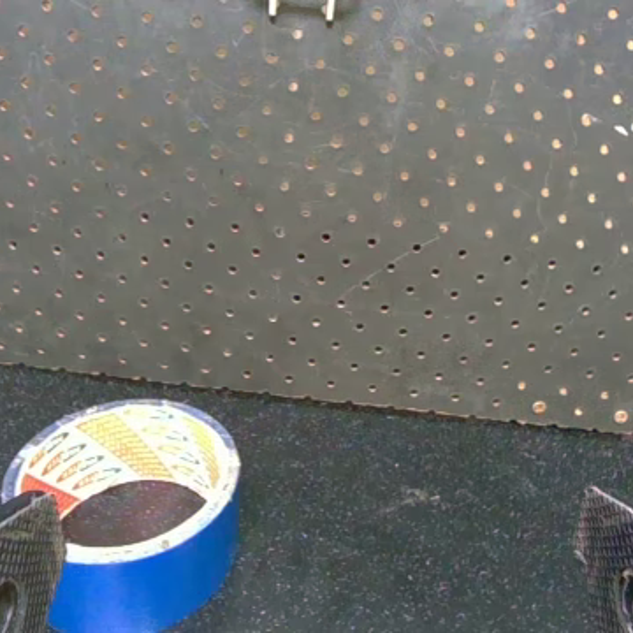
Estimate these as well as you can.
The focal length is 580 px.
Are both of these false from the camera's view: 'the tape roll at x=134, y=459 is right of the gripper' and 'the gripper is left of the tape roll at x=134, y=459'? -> yes
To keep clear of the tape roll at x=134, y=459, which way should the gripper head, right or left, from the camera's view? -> right
